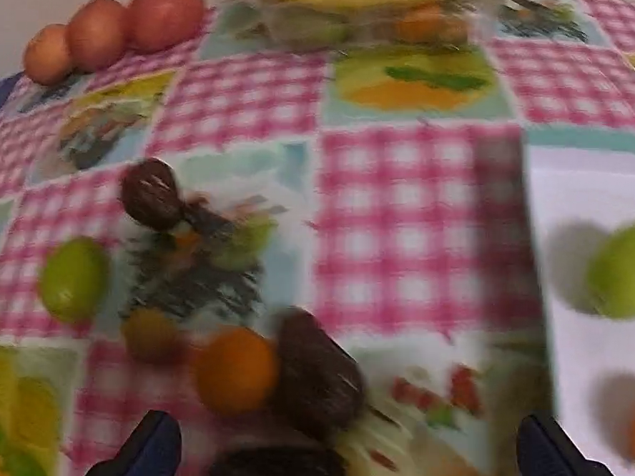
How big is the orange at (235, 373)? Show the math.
Actual span ≈ 3.4 cm
Edge pixels: (225, 328), (245, 413)
Span in the image = √((245 − 225)² + (413 − 328)²) = 87 px
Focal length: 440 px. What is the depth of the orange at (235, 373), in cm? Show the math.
Depth = focal length × actual span ÷ span in the image = 440 × 3.4 ÷ 87 = 17.2 cm
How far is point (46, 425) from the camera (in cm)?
18.6
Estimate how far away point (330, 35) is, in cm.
27.6
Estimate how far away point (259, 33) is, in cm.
33.3
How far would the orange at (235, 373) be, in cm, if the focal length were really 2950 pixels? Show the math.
Depth = focal length × actual span ÷ span in the image = 2950 × 3.4 ÷ 87 = 115.3 cm
